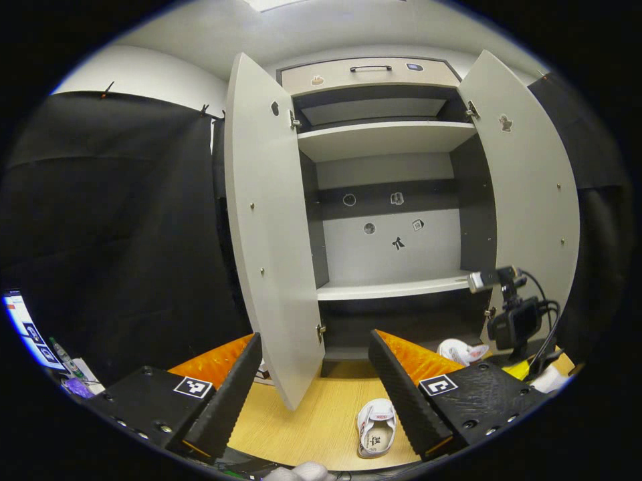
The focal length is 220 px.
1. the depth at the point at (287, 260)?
approx. 35cm
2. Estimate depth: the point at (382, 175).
approx. 68cm
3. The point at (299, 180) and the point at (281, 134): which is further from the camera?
the point at (299, 180)
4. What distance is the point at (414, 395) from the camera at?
approx. 6cm
